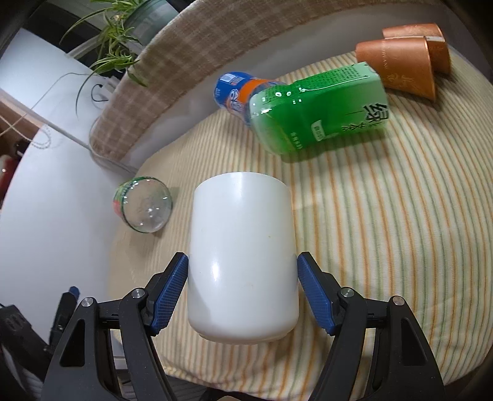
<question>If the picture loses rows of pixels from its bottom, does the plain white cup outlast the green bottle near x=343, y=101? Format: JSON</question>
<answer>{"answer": "no"}</answer>
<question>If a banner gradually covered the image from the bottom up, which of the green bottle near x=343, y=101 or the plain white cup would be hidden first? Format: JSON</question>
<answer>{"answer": "the plain white cup"}</answer>
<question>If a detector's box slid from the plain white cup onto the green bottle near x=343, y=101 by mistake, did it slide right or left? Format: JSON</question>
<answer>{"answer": "right"}</answer>
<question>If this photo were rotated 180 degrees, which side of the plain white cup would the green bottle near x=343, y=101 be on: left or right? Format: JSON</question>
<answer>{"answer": "left"}</answer>
